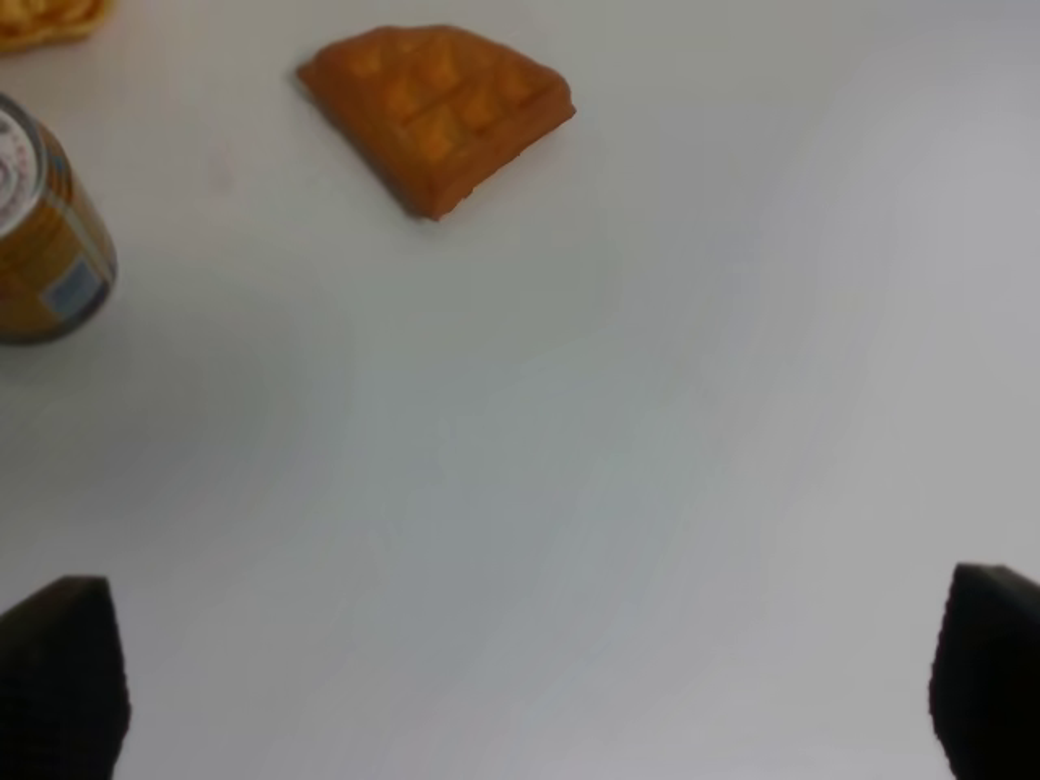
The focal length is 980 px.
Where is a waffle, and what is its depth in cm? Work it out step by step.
Position in the image: (436, 106)
Opposite edges: (359, 152), (496, 43)
Span in the image = √((496 − 359)² + (152 − 43)²) = 175 px
True span ≈ 7.4 cm
Distance = focal length × true span / span in the image = 980 × 7.4 / 175 = 41.4 cm
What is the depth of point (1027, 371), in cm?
45.8
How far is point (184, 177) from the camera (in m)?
0.405
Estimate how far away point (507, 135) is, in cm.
41.0
